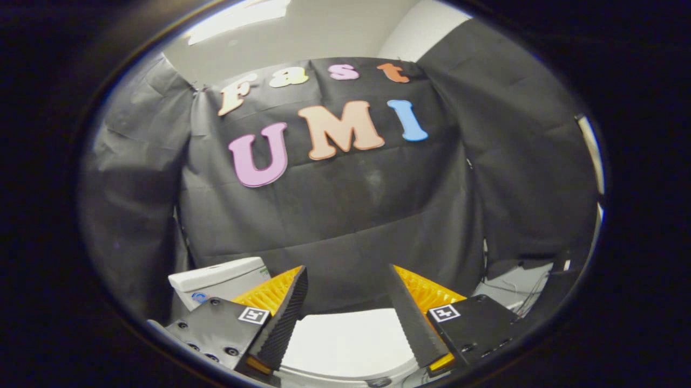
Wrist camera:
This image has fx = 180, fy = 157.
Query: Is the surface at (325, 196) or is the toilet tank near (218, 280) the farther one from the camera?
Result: Farther: the surface at (325, 196)
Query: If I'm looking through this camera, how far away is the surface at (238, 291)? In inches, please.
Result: Somewhere near 14.8 in.
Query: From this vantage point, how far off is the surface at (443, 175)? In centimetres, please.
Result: It's 82.1 cm away.
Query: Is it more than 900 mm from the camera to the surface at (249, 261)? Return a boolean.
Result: False
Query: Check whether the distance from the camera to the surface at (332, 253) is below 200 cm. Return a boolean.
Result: True
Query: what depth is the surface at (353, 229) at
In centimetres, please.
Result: Close to 73.1 cm.
